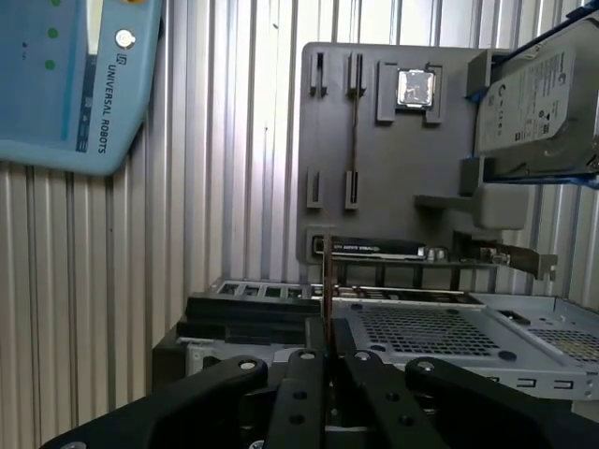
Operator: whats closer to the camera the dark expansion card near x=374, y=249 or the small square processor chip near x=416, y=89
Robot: The dark expansion card.
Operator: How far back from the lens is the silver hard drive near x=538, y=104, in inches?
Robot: 10.6 inches.
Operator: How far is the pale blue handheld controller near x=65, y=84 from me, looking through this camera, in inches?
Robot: 13.1 inches.
